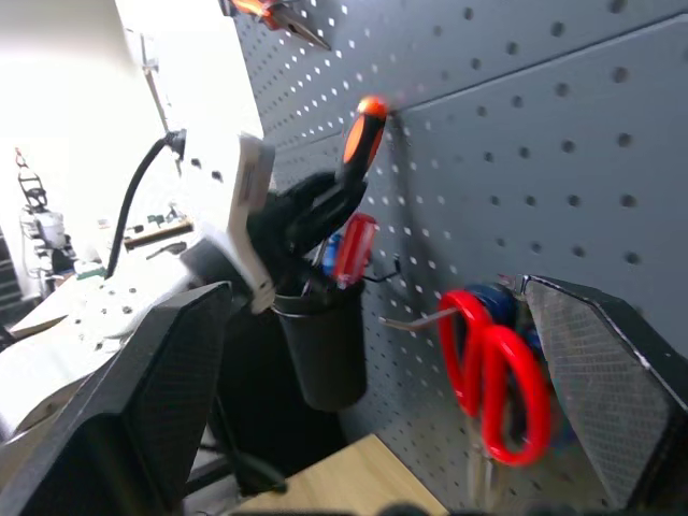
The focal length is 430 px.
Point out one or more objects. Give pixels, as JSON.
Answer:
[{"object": "black cup", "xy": [324, 344]}]

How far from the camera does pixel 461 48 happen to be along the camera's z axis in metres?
0.224

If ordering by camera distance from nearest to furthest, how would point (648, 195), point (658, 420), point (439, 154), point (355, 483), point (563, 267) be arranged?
point (658, 420)
point (648, 195)
point (563, 267)
point (439, 154)
point (355, 483)

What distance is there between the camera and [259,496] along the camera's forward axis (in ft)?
1.783

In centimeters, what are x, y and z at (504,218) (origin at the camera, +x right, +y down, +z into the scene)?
(9.2, -2.2, 23.6)

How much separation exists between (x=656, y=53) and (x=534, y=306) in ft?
0.374

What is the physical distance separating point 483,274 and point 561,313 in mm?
185

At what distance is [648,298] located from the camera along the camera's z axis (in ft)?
0.580

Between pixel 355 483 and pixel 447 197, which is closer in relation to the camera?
pixel 447 197

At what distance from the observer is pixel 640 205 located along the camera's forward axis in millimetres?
168

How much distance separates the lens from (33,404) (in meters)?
0.210

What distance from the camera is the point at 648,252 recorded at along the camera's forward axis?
17.1 cm

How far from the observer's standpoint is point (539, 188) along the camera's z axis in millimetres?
209

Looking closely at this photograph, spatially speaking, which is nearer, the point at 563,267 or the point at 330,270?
the point at 563,267

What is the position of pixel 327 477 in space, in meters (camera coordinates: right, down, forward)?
(-0.016, 0.281, 0.538)

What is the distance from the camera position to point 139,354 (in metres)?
0.070

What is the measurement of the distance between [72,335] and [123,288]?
0.038 metres

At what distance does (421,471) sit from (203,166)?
40.9cm
